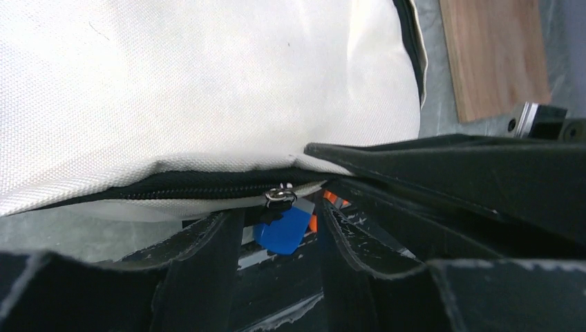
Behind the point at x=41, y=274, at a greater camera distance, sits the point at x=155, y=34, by 10 cm.
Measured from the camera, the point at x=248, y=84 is 15 cm away.
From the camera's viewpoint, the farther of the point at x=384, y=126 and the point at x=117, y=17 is the point at x=384, y=126.
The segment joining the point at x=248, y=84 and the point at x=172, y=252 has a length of 9 cm.
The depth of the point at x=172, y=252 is 8 cm.
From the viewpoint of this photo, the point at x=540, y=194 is 7 cm away.
